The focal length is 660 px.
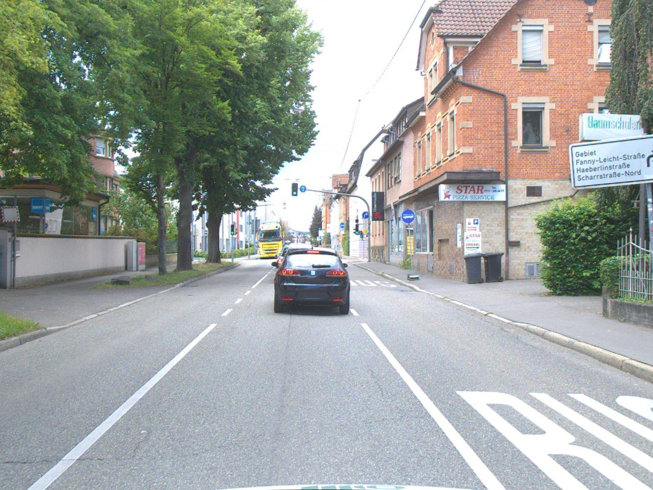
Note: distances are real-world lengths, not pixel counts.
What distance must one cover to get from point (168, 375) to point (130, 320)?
659 centimetres

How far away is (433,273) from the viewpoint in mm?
31320

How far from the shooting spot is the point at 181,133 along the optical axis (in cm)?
2723

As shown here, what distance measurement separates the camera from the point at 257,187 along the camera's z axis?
148 ft

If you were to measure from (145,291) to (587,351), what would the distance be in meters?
15.7

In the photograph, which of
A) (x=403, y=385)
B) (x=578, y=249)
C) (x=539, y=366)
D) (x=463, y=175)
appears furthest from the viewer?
(x=463, y=175)

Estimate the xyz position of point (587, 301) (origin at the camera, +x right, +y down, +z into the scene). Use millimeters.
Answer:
(6501, 1346, 16495)

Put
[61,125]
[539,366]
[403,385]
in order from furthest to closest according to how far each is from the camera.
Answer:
[61,125] > [539,366] > [403,385]

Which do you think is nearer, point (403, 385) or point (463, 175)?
point (403, 385)

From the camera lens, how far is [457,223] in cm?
2641

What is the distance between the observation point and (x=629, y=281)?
13.1m

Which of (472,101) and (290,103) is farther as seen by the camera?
(290,103)

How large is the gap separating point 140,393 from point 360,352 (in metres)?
3.60

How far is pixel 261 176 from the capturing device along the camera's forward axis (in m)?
45.7

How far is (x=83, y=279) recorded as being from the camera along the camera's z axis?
27.2 m

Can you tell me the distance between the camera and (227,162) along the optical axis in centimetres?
3904

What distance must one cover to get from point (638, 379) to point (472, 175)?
17083mm

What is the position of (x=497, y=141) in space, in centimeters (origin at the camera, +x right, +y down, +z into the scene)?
(660, -380, 2548)

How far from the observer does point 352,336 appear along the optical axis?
37.1 ft

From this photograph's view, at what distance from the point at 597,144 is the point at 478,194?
13.8 meters

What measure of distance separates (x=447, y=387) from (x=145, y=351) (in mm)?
4648

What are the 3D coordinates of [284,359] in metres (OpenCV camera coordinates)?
(-0.56, 1.44, 8.67)

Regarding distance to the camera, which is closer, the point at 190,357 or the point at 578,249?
the point at 190,357
